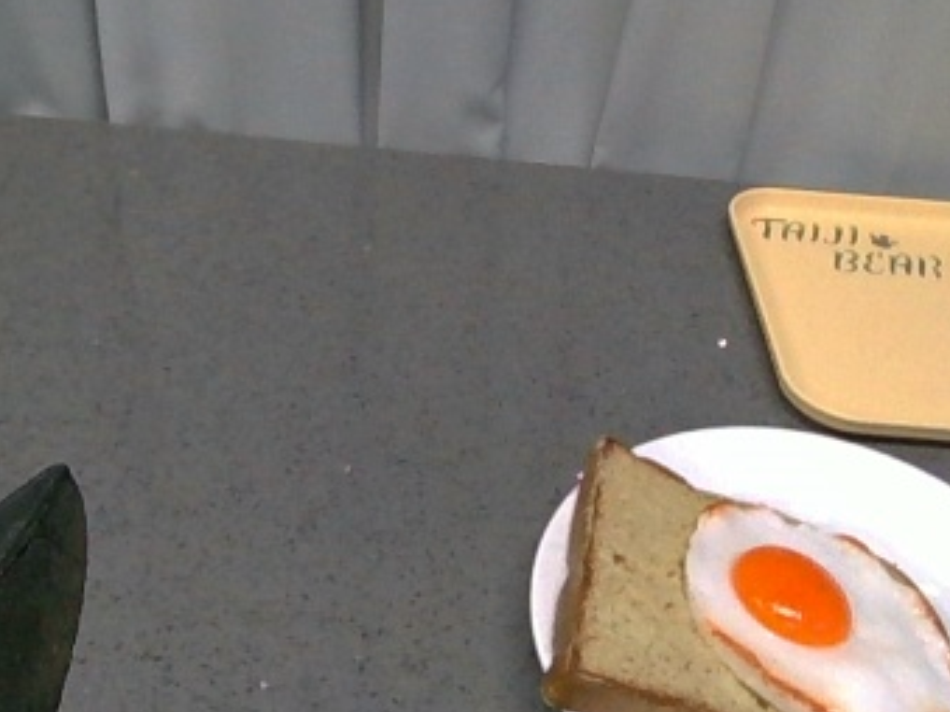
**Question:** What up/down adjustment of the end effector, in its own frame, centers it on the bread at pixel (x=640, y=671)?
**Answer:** 0.206 metres down.

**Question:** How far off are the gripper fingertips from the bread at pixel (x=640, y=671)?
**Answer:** 0.268 metres.

